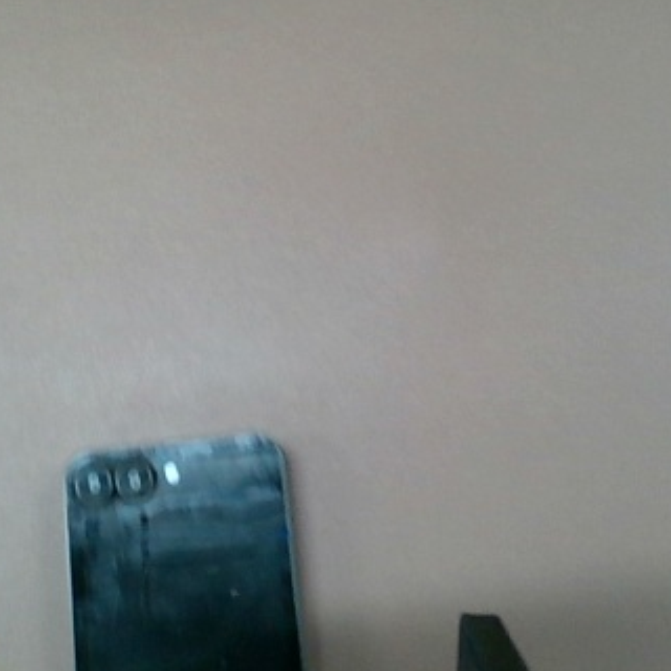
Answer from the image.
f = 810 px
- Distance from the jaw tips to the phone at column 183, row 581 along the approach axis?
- 9.8cm along the approach axis.
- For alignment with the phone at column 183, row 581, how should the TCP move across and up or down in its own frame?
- Move the gripper 2.0cm left and 3.1cm down.
